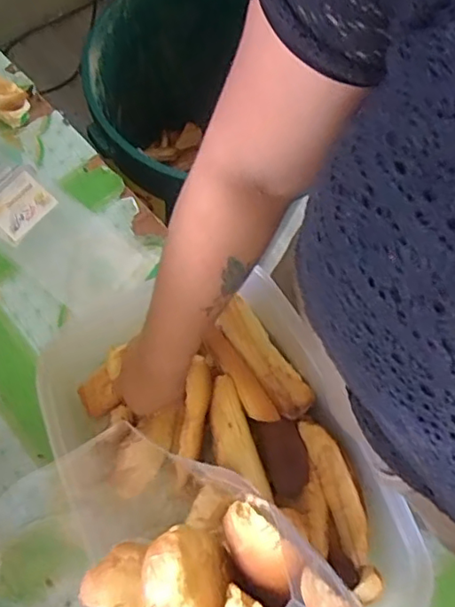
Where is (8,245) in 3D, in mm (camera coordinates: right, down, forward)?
(-255, -68, 656)

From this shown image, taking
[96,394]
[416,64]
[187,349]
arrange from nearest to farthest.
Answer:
[416,64] → [187,349] → [96,394]

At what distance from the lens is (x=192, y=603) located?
27.6 centimetres

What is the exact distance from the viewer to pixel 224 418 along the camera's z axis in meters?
0.549

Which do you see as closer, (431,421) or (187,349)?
(431,421)

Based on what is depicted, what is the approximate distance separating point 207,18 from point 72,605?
3.080 feet

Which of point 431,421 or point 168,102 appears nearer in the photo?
point 431,421

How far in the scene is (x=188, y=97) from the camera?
1.176m

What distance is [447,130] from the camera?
0.600ft

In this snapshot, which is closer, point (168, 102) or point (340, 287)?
point (340, 287)

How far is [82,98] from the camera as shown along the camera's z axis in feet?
4.646

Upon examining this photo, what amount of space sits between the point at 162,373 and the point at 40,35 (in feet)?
4.174

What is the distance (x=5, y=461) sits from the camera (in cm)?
58.8

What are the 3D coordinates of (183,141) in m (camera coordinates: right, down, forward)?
(-0.095, -0.346, 1.217)

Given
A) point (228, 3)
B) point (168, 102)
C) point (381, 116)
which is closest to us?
point (381, 116)

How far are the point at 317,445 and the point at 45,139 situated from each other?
0.476 metres

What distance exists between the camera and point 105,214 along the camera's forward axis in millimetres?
683

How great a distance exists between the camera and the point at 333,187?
9.30 inches

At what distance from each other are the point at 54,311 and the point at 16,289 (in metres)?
0.056

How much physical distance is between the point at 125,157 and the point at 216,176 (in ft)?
1.783

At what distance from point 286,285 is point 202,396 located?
0.126 m

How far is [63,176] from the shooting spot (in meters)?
0.682

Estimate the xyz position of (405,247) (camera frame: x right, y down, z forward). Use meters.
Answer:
(0.061, -0.020, 0.207)
